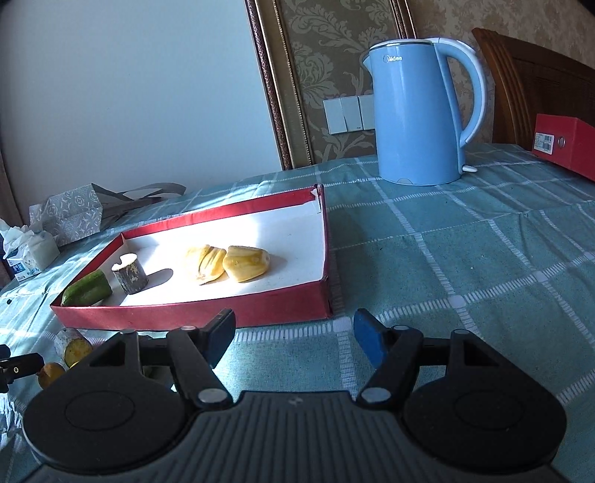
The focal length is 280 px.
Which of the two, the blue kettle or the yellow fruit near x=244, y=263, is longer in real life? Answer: The blue kettle.
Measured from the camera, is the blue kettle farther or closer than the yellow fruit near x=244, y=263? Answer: Farther.
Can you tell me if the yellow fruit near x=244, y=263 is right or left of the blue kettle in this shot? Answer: Left.
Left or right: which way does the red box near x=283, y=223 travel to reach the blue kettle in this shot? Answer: Right.
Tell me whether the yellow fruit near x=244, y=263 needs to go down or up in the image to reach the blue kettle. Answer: Up.
